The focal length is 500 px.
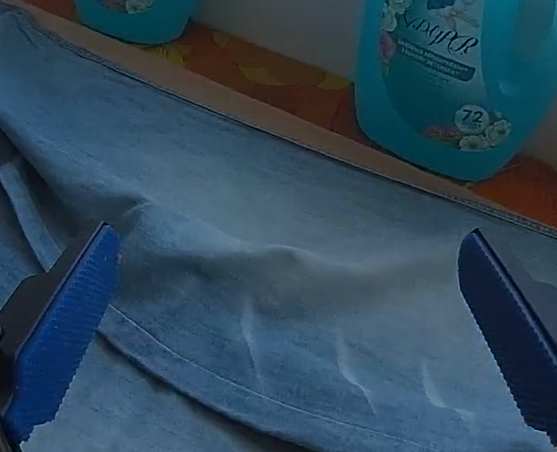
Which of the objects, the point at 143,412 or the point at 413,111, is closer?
the point at 143,412

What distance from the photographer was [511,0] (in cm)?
27.3

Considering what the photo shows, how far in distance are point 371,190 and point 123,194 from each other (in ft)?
0.579

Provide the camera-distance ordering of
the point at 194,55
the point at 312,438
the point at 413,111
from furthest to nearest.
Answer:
1. the point at 194,55
2. the point at 413,111
3. the point at 312,438

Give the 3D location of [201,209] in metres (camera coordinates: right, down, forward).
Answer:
(-0.052, -0.010, 0.335)

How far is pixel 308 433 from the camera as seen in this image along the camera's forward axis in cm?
23.5

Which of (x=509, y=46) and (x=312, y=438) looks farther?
(x=509, y=46)

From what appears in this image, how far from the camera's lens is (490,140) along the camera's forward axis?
35.2 cm

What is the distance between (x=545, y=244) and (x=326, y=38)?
0.865 feet

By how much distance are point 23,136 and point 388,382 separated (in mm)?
283

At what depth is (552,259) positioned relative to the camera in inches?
13.35

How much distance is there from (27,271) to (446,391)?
0.258 meters

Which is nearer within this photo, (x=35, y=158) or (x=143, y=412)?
(x=143, y=412)

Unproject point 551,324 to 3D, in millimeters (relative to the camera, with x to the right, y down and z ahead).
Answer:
(47, 20, 77)

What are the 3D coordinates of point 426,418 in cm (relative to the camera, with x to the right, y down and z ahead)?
(7.5, 10.4, 24.1)

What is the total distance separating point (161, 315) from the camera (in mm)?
271

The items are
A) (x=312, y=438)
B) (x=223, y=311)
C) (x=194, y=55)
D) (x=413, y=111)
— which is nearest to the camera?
(x=312, y=438)

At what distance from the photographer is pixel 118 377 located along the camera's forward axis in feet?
0.833

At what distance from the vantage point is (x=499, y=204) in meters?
0.374

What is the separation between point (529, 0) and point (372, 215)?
18.4cm

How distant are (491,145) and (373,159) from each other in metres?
0.093

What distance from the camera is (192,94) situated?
16.10 inches

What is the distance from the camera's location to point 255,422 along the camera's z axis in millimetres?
241
